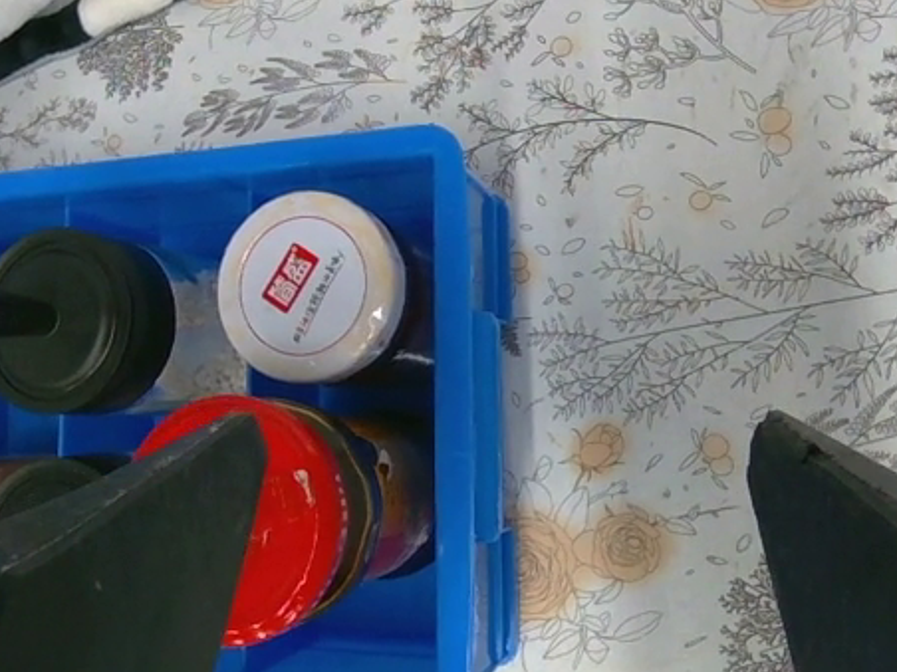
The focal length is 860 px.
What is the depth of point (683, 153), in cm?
34.6
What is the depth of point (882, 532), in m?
0.096
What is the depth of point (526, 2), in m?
0.370
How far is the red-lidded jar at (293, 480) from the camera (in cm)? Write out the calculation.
Real span: about 6.0 cm
Edges: (257, 400), (345, 592)
Span in the image = sqrt((345 - 257)^2 + (592 - 400)^2) = 211 px
Distance from the camera = focal length * real span / span in the image = 860 * 6.0 / 211 = 24.5 cm
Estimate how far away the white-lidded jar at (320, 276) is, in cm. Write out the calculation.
Real span: about 6.1 cm
Edges: (304, 190), (339, 379)
Span in the image = sqrt((339 - 304)^2 + (379 - 190)^2) = 192 px
Distance from the camera = focal length * real span / span in the image = 860 * 6.1 / 192 = 27.3 cm
